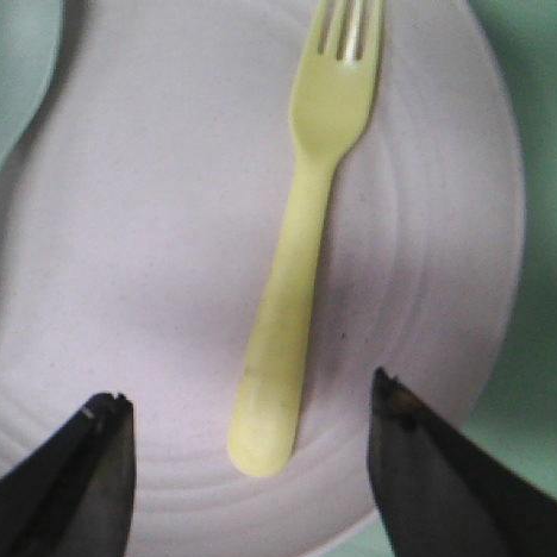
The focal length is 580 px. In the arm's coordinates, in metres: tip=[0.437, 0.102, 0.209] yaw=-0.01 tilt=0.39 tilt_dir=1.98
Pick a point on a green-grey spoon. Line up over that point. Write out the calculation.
Green-grey spoon: at (11, 36)
Going straight down, the gripper lands at: (288, 368)
Gap right in the picture ≈ -0.093 m
Gap up in the picture ≈ 0.115 m
Picture right, in the arm's axes = (cos(yaw), sin(yaw)) = (cos(-0.01), sin(-0.01)) = (1.000, -0.010)
Picture up, in the arm's axes = (-sin(yaw), cos(yaw)) = (0.010, 1.000)
Move = gap right * picture right + gap up * picture up = -0.093 * (1.000, -0.010) + 0.115 * (0.010, 1.000) = (-0.092, 0.116) m
New position = tip + move = (0.437, 0.102) + (-0.092, 0.116) = (0.345, 0.218) m
Length of the move = sqrt((-0.092)^2 + 0.116^2) = 0.148 m
Lined up before moving (within 0.02 m)? 0.148 >= 0.02, so no
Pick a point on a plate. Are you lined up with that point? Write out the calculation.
Plate: at (127, 241)
Going straight down, the gripper lands at: (288, 368)
Gap right in the picture ≈ -0.056 m
Gap up in the picture ≈ 0.043 m
Picture right, in the arm's axes = (cos(yaw), sin(yaw)) = (cos(-0.01), sin(-0.01)) = (1.000, -0.010)
Picture up, in the arm's axes = (-sin(yaw), cos(yaw)) = (0.010, 1.000)
Move = gap right * picture right + gap up * picture up = -0.056 * (1.000, -0.010) + 0.043 * (0.010, 1.000) = (-0.056, 0.044) m
New position = tip + move = (0.437, 0.102) + (-0.056, 0.044) = (0.381, 0.146) m
Length of the move = sqrt((-0.056)^2 + 0.044^2) = 0.071 m
Lined up (within 0.02 m)? 0.071 >= 0.02, so no
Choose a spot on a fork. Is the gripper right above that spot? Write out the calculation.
Fork: at (337, 77)
Going straight down, the gripper lands at: (288, 368)
Gap right in the picture ≈ 0.017 m
Gap up in the picture ≈ 0.093 m
Picture right, in the arm's axes = (cos(yaw), sin(yaw)) = (cos(-0.01), sin(-0.01)) = (1.000, -0.010)
Picture up, in the arm's axes = (-sin(yaw), cos(yaw)) = (0.010, 1.000)
Move = gap right * picture right + gap up * picture up = 0.017 * (1.000, -0.010) + 0.093 * (0.010, 1.000) = (0.018, 0.093) m
New position = tip + move = (0.437, 0.102) + (0.018, 0.093) = (0.455, 0.195) m
Length of the move = sqrt(0.018^2 + 0.093^2) = 0.095 m
Lined up (within 0.02 m)? 0.095 >= 0.02, so no
